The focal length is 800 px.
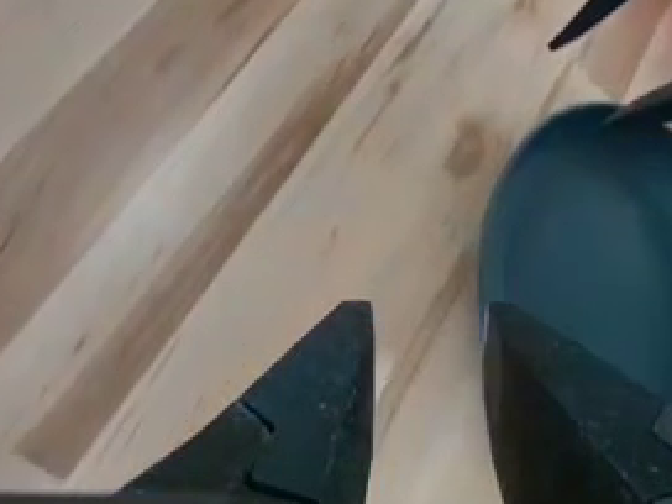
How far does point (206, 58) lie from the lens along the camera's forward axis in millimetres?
334

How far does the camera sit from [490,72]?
0.412 meters

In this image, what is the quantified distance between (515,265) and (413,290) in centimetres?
6.0

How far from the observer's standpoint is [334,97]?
36.3cm

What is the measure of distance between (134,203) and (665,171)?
0.967 feet

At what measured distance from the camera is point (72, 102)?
0.999ft

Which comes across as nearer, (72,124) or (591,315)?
(72,124)

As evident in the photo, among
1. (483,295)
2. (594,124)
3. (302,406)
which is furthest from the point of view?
(594,124)

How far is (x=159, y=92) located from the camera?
0.322 m

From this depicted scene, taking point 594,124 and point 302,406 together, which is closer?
point 302,406

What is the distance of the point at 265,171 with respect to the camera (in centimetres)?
34.0

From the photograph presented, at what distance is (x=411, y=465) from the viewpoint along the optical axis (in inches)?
13.82

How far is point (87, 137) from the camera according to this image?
1.001ft

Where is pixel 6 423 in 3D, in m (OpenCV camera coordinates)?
(-0.111, 0.057, 0.277)

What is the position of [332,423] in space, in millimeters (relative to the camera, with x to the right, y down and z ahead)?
(0, 15, 71)

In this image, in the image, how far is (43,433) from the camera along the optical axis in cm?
28.3

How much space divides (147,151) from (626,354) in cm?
26.7

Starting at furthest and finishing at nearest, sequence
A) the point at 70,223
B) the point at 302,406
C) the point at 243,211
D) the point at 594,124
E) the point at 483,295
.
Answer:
1. the point at 594,124
2. the point at 483,295
3. the point at 243,211
4. the point at 70,223
5. the point at 302,406

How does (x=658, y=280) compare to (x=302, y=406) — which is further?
(x=658, y=280)

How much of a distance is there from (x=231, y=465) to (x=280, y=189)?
0.924ft

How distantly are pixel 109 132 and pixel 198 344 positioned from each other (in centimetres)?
8.9

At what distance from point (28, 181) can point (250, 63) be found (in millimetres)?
107

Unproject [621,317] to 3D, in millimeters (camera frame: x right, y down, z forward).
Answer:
(152, 35, 423)
